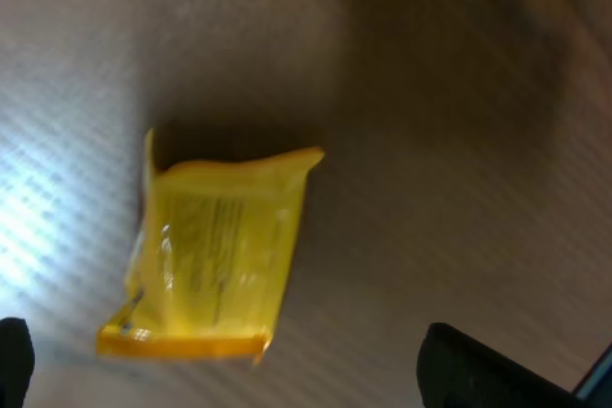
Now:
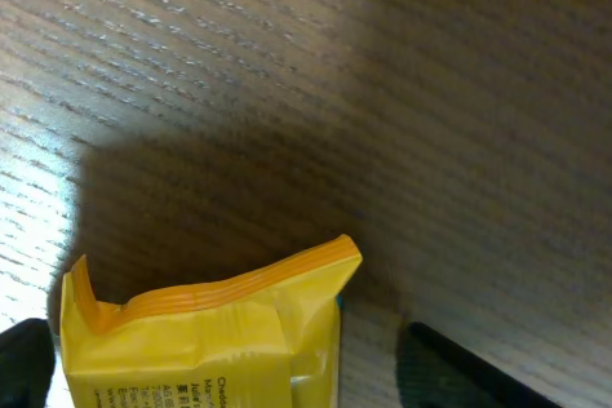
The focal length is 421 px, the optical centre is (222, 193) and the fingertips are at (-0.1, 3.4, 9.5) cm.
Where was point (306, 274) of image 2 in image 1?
[290, 162]
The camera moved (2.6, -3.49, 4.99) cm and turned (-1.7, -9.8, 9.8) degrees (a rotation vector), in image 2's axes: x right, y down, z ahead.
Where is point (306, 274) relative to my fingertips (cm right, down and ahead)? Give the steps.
In image 1: (290, 162)
Lens distortion: small
With the camera's turn undone = (290, 162) rotated by (1.7, 9.8, -9.8) degrees = (359, 130)
Parallax in y = 130 − 274 = -144 px
Pixels from centre = 130 − 193 = -63 px
Depth = (focal length × move down − pixels from centre × move ahead) ÷ parallax = (421 × (-3.49) − (-63) × 4.99) ÷ (-144) = (-1469.29 − (-314.37)) ÷ (-144) = -1154.92 ÷ (-144) = 8.0 cm
Right of the camera = (x − centre x) × depth ÷ focal length = (306 − 222) × 8.0 ÷ 421 = 1.6 cm
Down from the camera = (y − centre y) × depth ÷ focal length = (274 − 193) × 8.0 ÷ 421 = 1.5 cm
From the fingertips = (right, down, depth) − fingertips = (1.6, 1.5, 8.0) − (-0.1, 3.4, 9.5) = (1.7, -1.9, -1.5) cm
Between the fingers? no
